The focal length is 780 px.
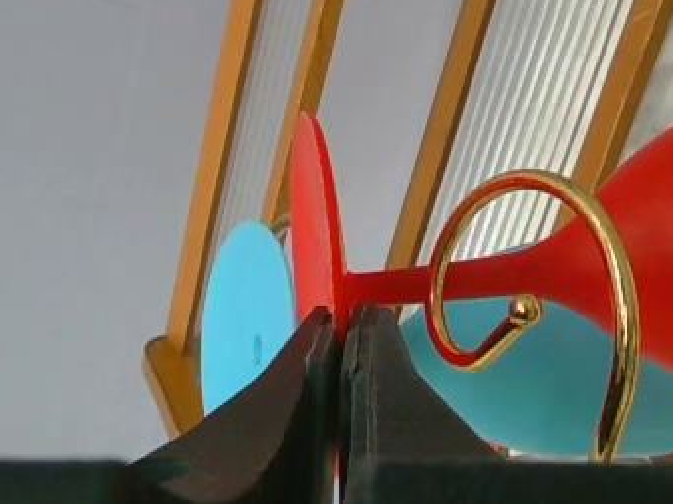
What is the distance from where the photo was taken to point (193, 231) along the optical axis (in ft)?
1.39

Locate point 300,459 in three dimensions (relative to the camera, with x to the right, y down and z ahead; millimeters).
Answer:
(-3, 20, 78)

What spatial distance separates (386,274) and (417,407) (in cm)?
6.8

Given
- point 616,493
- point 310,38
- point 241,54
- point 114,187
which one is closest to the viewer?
point 616,493

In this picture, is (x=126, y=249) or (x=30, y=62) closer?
(x=30, y=62)

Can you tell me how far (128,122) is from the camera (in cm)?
54.1

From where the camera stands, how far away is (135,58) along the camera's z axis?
1.712 feet

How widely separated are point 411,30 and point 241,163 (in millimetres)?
231

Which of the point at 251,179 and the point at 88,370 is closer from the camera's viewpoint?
the point at 251,179

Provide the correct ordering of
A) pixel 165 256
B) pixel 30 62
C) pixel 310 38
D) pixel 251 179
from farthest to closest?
pixel 165 256, pixel 30 62, pixel 251 179, pixel 310 38

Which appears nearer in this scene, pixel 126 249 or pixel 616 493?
pixel 616 493

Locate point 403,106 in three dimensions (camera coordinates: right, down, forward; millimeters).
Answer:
(53, -114, 604)

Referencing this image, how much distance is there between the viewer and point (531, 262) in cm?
16.7

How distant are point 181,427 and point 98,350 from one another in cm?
26.0

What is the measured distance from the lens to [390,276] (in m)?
0.16

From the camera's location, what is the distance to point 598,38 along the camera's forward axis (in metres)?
0.54

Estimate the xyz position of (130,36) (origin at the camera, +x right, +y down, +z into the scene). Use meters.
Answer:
(-0.135, -0.141, 0.513)

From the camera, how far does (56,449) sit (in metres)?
0.65

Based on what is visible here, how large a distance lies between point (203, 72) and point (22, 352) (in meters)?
0.25

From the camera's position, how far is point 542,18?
1.862ft

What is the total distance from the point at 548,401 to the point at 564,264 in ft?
0.30

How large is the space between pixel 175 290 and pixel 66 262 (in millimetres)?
170

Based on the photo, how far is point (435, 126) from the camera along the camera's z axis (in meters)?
0.46
